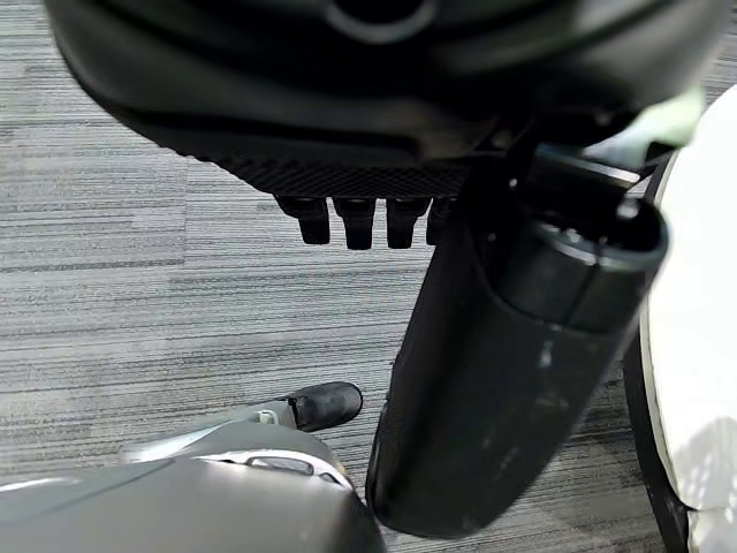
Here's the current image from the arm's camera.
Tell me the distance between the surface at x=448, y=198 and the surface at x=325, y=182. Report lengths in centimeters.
About 3.5 centimeters, straight-line.
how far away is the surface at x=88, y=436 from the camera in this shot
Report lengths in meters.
It's roughly 0.515 meters from the lens.
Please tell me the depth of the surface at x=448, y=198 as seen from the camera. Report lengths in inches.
Maybe 3.8 inches.
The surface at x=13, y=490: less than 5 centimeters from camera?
No
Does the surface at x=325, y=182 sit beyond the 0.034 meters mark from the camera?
Yes
